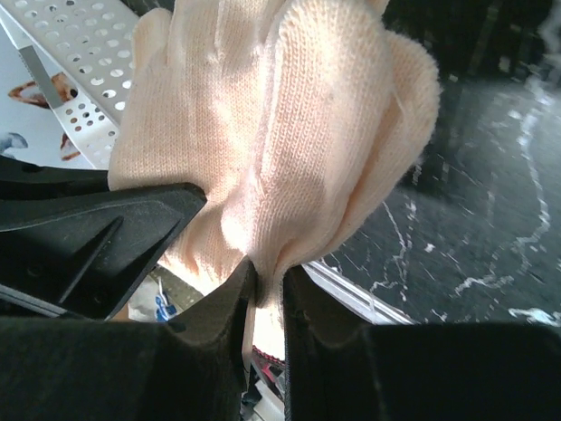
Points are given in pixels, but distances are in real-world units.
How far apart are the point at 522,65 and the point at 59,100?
43.9cm

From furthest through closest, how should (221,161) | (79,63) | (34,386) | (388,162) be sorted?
(79,63)
(221,161)
(388,162)
(34,386)

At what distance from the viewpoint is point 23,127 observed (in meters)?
0.59

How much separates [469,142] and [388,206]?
0.07 m

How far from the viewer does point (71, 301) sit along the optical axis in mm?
159

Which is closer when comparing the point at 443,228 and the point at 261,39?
the point at 261,39

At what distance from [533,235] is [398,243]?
0.08 meters

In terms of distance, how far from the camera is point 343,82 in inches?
3.40

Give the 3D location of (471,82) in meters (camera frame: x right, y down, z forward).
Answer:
(0.074, -0.050, 0.138)

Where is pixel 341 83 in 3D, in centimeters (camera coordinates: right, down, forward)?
(1.5, -3.1, 8.7)

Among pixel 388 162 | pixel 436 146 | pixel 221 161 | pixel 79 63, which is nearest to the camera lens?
pixel 388 162

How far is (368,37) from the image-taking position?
7.9 cm

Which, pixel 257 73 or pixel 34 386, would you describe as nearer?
pixel 34 386

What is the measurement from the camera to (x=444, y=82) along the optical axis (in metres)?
0.14

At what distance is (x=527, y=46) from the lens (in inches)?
4.65

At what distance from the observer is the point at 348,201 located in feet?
0.36

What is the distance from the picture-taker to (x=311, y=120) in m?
0.10

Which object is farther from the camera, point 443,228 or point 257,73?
point 443,228

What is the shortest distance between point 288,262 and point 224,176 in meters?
0.05

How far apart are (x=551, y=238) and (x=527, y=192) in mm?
24

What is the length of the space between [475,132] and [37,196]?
19.2 cm

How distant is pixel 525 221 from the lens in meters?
0.16

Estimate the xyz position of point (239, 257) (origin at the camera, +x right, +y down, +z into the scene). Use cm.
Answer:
(-1.7, 1.9, 14.7)
